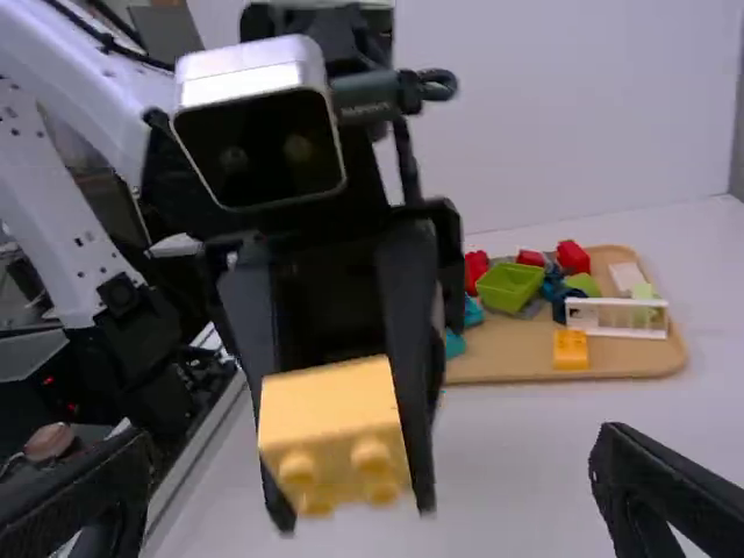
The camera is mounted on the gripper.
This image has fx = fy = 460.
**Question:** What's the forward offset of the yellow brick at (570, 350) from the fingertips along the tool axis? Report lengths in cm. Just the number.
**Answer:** 31.6

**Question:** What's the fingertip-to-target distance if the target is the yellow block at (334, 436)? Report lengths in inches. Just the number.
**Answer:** 0.4

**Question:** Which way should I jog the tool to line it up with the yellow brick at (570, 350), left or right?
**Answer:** right

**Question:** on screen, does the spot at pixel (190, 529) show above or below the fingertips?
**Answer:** below

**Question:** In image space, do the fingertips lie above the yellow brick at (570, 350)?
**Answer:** no

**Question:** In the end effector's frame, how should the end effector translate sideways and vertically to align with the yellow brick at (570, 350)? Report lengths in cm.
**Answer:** 19.7 to the right and 18.9 down

